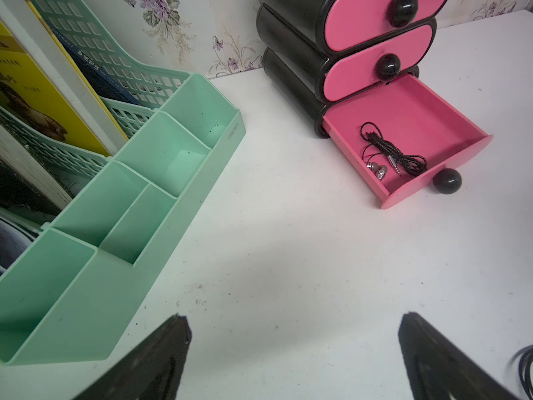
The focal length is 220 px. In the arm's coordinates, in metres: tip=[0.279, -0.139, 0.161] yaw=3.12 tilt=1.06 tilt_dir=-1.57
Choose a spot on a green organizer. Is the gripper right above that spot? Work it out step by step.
Green organizer: pixel (57, 310)
Where the gripper would land: (301, 343)
Error right in the image: about -0.181 m
Error up in the image: about 0.017 m
Image right, in the arm's axes = (cos(yaw), sin(yaw)) = (cos(3.12), sin(3.12)) = (-1.000, 0.022)
Image up, in the arm's axes = (-sin(yaw), cos(yaw)) = (-0.022, -1.000)
Move = error right * image right + error up * image up = -0.181 * (-1.000, 0.022) + 0.017 * (-0.022, -1.000) = (0.181, -0.021) m
New position = tip + move = (0.279, -0.139) + (0.181, -0.021) = (0.460, -0.160) m
Length of the move = sqrt(0.181^2 + (-0.021)^2) = 0.182 m
Lined up (within 0.02 m)? 0.182 >= 0.02, so no
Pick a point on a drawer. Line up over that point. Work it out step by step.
Drawer: pixel (339, 25)
Where the gripper would land: (301, 343)
Error right in the image: about 0.048 m
Error up in the image: about 0.253 m
Image right, in the arm's axes = (cos(yaw), sin(yaw)) = (cos(3.12), sin(3.12)) = (-1.000, 0.022)
Image up, in the arm's axes = (-sin(yaw), cos(yaw)) = (-0.022, -1.000)
Move = error right * image right + error up * image up = 0.048 * (-1.000, 0.022) + 0.253 * (-0.022, -1.000) = (-0.054, -0.252) m
New position = tip + move = (0.279, -0.139) + (-0.054, -0.252) = (0.225, -0.391) m
Length of the move = sqrt((-0.054)^2 + (-0.252)^2) = 0.258 m
Lined up before the move (within 0.02 m)? 0.258 >= 0.02, so no
